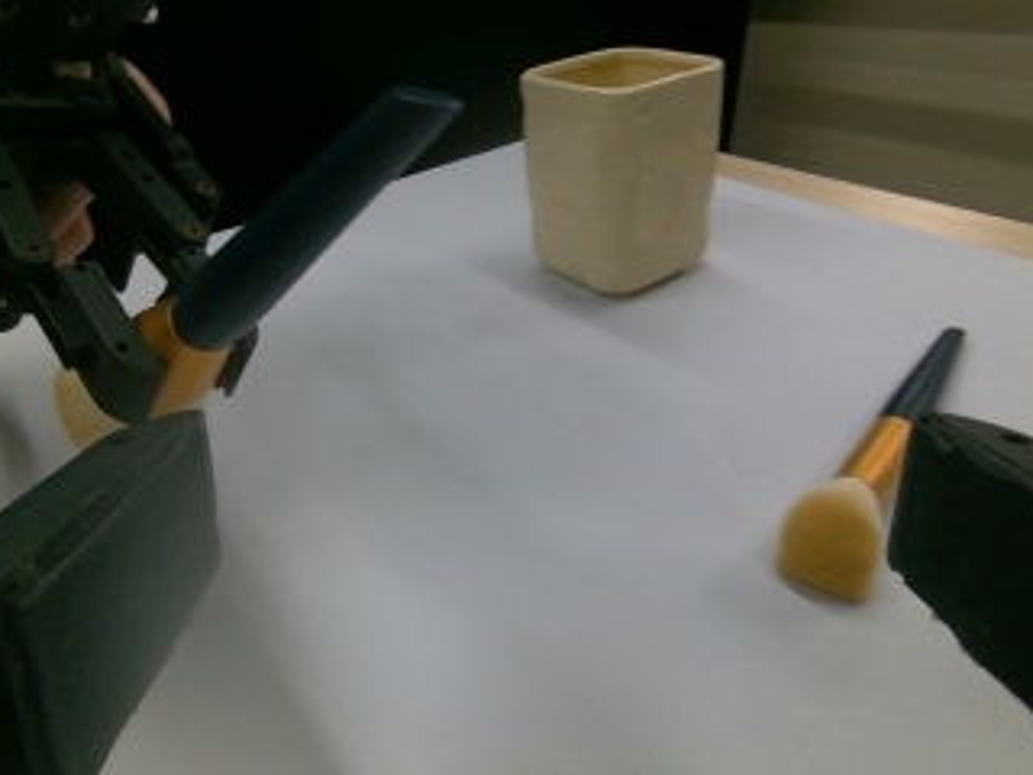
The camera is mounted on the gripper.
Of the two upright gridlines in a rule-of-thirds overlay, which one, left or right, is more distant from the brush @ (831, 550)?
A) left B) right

A

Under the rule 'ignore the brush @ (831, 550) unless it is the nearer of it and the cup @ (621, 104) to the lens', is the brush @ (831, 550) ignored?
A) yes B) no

B

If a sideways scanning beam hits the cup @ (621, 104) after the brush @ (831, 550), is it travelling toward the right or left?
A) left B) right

A

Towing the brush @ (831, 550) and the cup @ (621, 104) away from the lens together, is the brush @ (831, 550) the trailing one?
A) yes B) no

A

